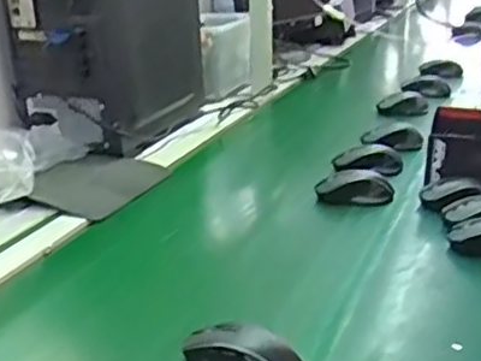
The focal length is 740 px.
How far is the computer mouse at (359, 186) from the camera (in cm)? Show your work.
Edges: (314, 188), (394, 188)
Physical size: about 12.1 cm
Apparent size = 394 - 314 = 80 px
Distance = focal length * physical size / apparent size = 740 * 12.1 / 80 = 111.9 cm
